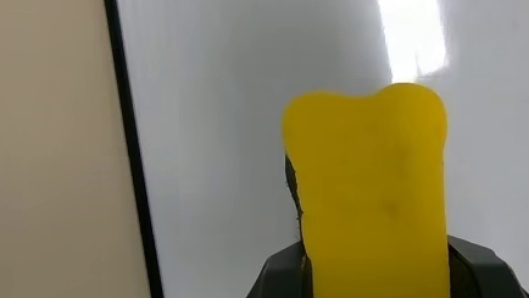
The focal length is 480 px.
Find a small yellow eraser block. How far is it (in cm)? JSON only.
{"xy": [366, 154], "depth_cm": 8.4}
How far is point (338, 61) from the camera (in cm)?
16.4
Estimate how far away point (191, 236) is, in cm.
17.0
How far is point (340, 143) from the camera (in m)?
0.085
